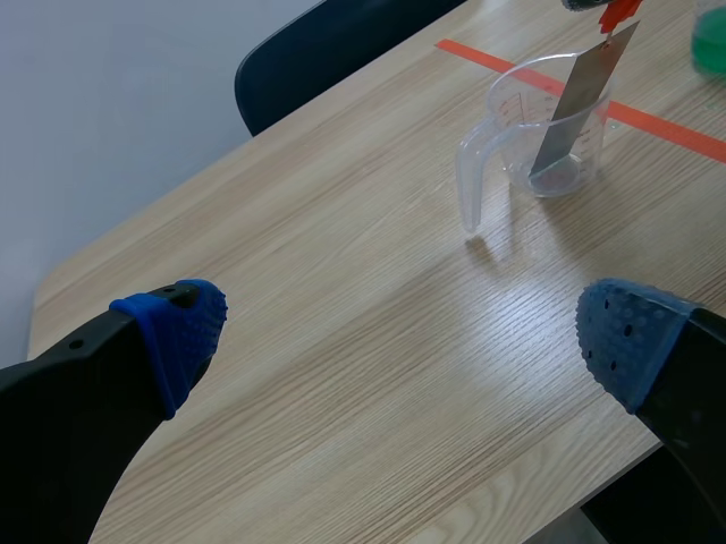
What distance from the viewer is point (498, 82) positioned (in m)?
0.365

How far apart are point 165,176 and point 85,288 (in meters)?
0.352

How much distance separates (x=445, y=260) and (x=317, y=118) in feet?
1.106

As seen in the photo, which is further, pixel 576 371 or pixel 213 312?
pixel 576 371

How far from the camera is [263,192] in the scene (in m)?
0.546

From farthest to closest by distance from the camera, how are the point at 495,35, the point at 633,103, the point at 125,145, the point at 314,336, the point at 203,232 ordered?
the point at 125,145
the point at 495,35
the point at 203,232
the point at 633,103
the point at 314,336

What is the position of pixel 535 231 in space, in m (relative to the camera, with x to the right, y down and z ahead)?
(0.139, -0.041, 0.364)

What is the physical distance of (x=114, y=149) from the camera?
0.744 meters

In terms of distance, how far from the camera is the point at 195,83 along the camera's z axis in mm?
947

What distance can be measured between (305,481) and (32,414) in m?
0.270

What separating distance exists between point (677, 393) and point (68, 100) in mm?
848

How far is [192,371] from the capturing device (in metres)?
0.099

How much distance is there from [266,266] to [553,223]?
0.275m

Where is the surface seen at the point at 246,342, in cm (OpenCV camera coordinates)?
(-10.9, 5.6, 40.4)

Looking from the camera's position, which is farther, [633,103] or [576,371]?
[633,103]

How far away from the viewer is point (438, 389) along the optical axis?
0.312 metres

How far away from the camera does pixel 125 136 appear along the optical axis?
766 mm

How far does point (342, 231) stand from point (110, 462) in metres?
0.381

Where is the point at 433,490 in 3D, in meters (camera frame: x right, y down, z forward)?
(0.041, 0.129, 0.273)

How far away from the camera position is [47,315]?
549 millimetres

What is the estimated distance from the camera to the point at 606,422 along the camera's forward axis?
0.858ft

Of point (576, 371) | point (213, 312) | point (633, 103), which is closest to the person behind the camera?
point (213, 312)

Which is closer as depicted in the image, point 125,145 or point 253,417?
point 253,417
